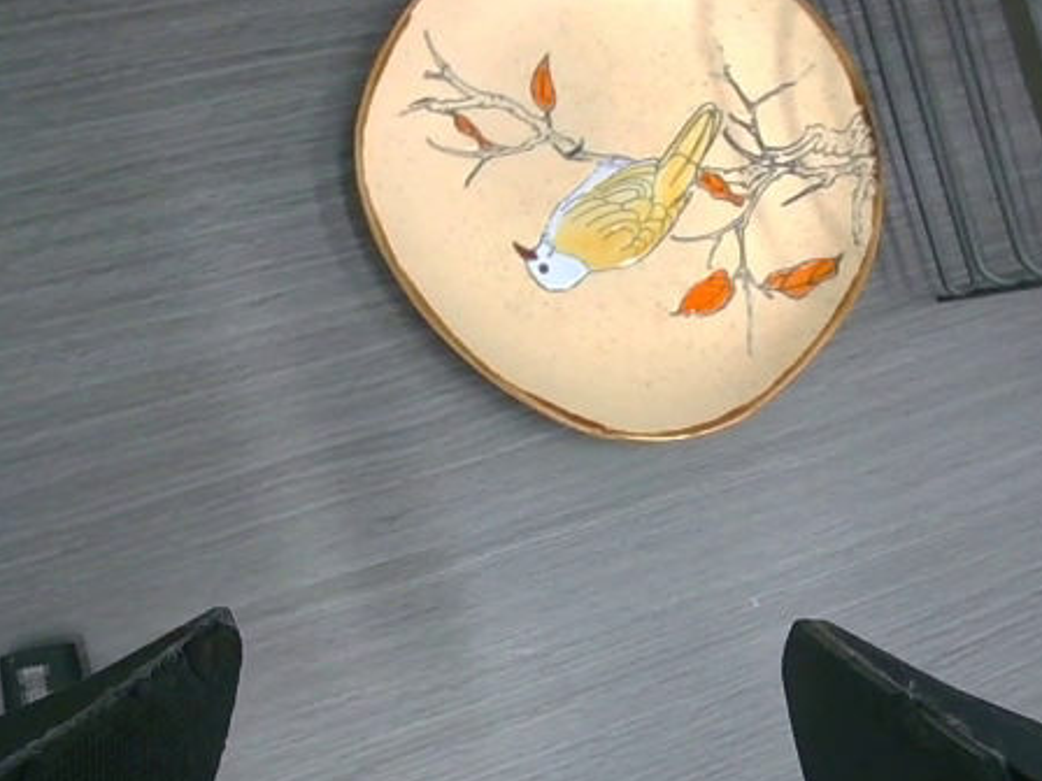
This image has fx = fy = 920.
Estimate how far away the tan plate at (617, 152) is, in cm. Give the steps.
True size ≈ 19.8 cm
Opposite edges: (364, 197), (880, 197)
Size in the image = 880 - 364 = 516 px
Distance = focal length * true size / size in the image = 920 * 19.8 / 516 = 35.3 cm
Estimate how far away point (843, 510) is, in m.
0.375
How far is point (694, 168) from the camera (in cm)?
35.4
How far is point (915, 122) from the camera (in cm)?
38.8
